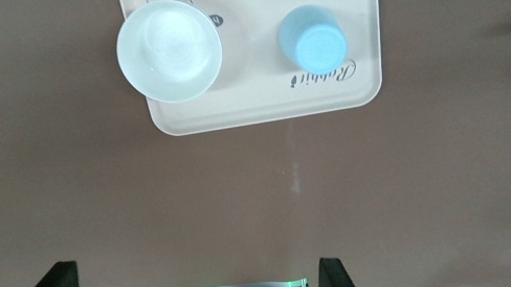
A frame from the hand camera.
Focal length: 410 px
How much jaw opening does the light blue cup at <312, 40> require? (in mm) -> 67mm
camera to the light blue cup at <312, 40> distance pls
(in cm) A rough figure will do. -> 43cm
